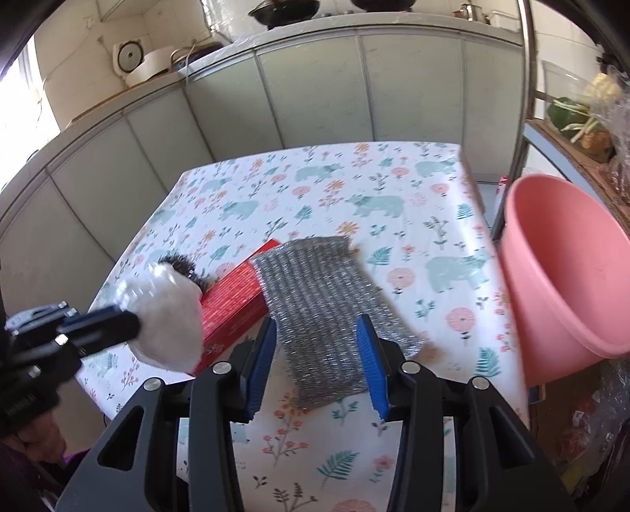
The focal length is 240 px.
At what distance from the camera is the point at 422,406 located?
0.189ft

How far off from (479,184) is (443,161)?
0.955 metres

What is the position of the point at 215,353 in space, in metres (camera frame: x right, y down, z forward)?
(-0.081, 0.075, 0.174)

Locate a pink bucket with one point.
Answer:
(567,272)

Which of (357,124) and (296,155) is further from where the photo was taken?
(357,124)

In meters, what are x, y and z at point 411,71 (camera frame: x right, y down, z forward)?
(0.356, -0.701, 0.650)

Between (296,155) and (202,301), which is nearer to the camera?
(202,301)

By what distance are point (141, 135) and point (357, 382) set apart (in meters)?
0.983

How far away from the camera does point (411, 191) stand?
263 millimetres

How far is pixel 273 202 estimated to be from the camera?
30.4cm

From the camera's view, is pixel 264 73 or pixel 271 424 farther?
pixel 264 73

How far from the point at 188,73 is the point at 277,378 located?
46.27 inches

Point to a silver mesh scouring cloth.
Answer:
(327, 303)

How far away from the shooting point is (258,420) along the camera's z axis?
13.7cm

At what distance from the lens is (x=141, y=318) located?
0.106 m

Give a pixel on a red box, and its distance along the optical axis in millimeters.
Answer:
(232,305), 179 millimeters

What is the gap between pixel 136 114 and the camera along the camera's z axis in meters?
0.578

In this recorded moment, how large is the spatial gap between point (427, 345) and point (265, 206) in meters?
0.246

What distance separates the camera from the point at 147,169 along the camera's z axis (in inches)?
27.08

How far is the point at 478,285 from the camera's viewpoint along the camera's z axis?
16.5 centimetres
